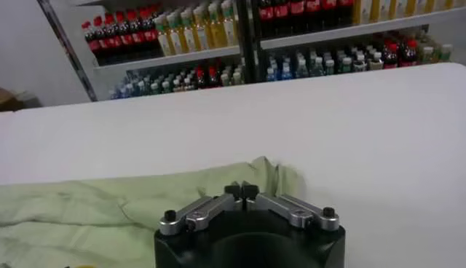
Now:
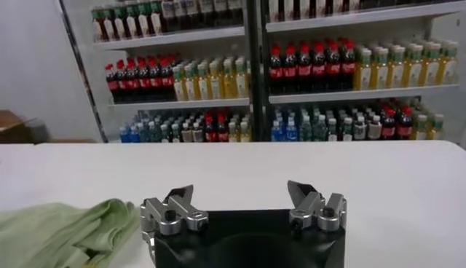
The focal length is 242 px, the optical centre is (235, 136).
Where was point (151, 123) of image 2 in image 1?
[141, 83]
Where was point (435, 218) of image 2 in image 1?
[433, 142]
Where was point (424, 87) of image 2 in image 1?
[431, 13]
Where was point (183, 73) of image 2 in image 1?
[166, 24]
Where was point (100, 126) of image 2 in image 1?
[88, 92]
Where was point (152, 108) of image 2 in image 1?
[139, 66]
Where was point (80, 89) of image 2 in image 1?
[64, 56]
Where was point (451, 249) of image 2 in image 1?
[448, 171]
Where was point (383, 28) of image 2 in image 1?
out of view
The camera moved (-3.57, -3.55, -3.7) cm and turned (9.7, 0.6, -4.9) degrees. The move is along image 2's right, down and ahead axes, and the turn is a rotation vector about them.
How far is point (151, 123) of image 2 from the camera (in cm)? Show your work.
Match in image 1: (141, 83)
Lens distortion: small
With the camera's turn undone = (141, 83) rotated by (-9.7, -0.6, 4.9) degrees = (143, 117)
Disparity in x = 143 - 151 = -8 px, too small to triangulate
Depth by eye ≈ 149.2 cm
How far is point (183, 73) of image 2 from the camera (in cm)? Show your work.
Match in image 1: (166, 24)
Lens distortion: small
With the camera's turn undone = (166, 24) rotated by (-9.7, -0.6, 4.9) degrees = (175, 65)
Disparity in x = 175 - 183 = -8 px, too small to triangulate
Depth by eye ≈ 137.3 cm
